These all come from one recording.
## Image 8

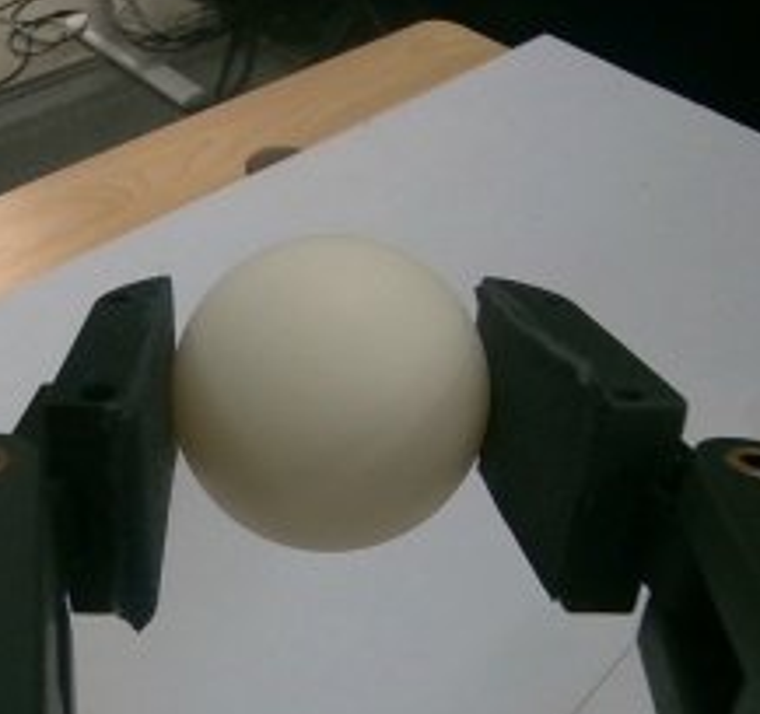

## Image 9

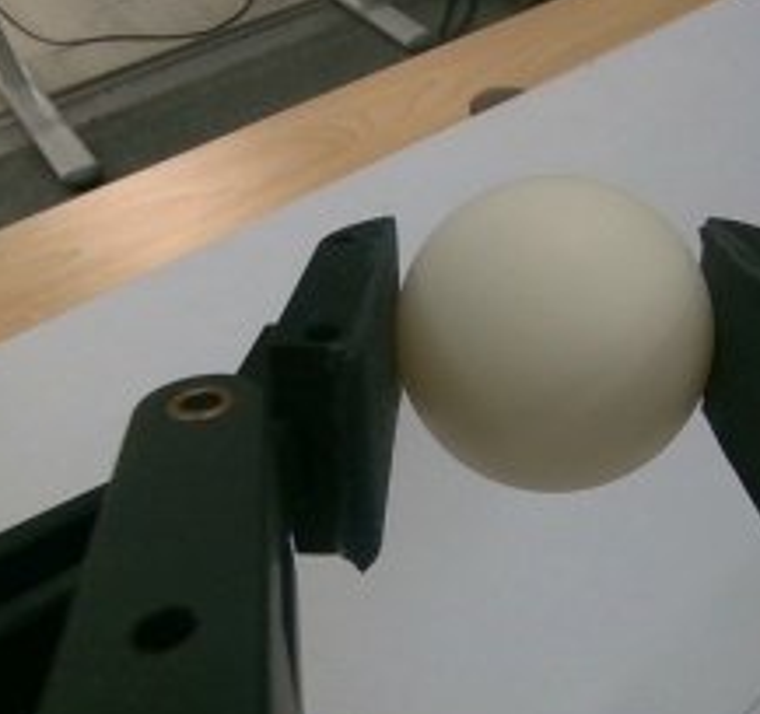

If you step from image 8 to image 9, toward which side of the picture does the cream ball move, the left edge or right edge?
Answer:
Right edge.
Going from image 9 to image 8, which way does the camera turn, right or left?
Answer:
Right.
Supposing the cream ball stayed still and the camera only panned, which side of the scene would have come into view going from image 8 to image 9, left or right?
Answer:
Left.
